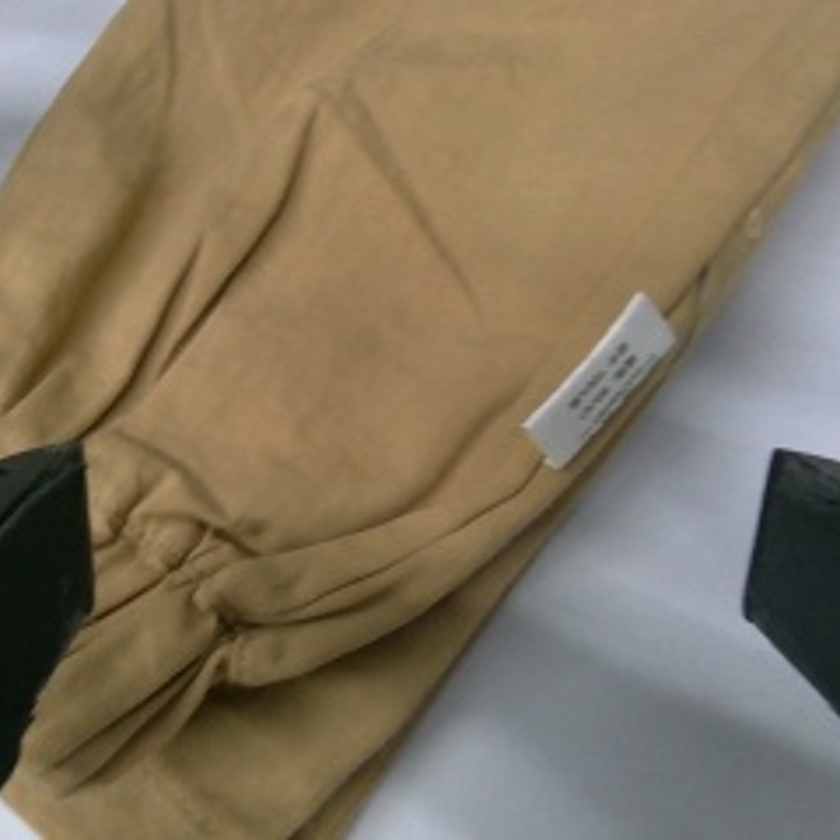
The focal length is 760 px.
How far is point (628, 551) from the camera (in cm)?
12.8
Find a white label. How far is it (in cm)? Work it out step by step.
Position in the image: (600, 379)
Edge pixels: (541, 452), (663, 313)
Apparent size = sqrt((663 - 541)^2 + (452 - 313)^2) = 185 px
Actual size: about 2.6 cm
Distance from the camera = focal length * actual size / apparent size = 760 * 2.6 / 185 = 10.7 cm
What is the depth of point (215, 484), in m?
0.131
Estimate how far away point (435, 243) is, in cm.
15.0
